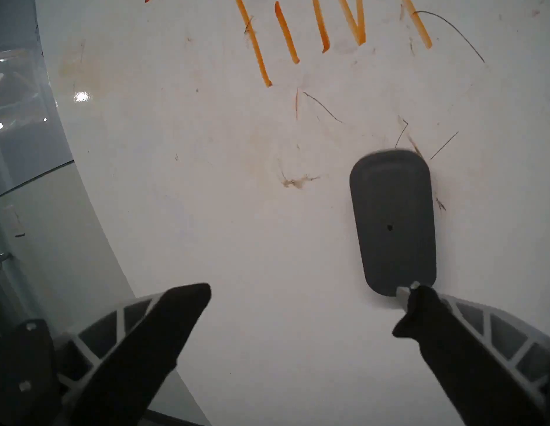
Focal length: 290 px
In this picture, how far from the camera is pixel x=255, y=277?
12.1 in
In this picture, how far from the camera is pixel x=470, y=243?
8.5 in
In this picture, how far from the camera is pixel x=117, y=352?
2.6 in
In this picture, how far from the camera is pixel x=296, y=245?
10.8 in
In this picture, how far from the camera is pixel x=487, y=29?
6.2 in
